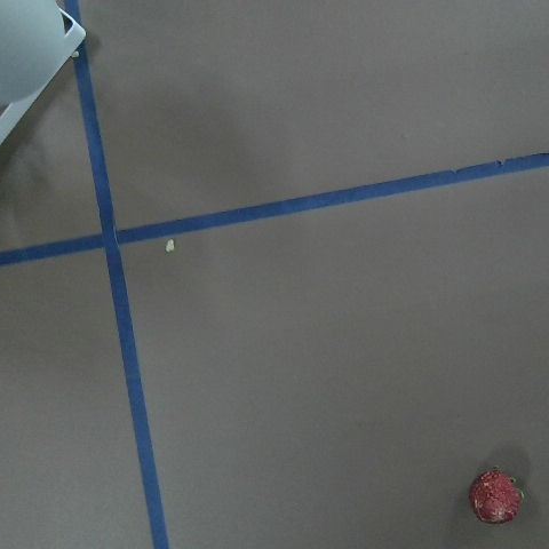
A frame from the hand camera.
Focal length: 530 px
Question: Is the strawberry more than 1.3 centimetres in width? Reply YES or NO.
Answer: YES

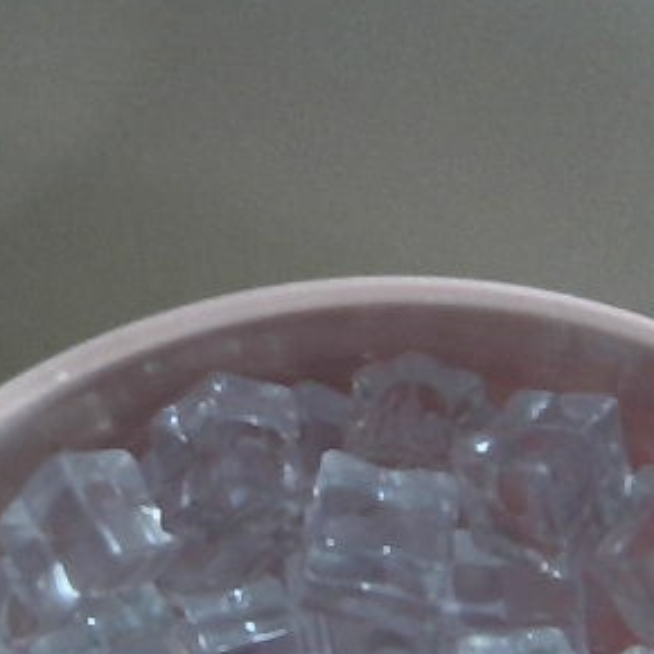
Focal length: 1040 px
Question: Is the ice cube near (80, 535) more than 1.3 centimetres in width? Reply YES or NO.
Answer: YES

